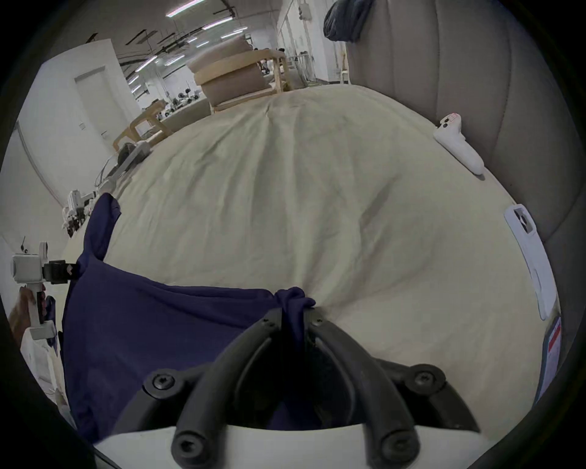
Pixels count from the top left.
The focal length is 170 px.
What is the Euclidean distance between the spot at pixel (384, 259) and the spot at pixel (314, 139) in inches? 7.7 inches
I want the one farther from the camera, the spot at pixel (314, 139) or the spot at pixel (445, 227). The spot at pixel (314, 139) is deeper.
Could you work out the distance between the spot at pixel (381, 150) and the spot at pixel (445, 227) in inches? 5.0 inches
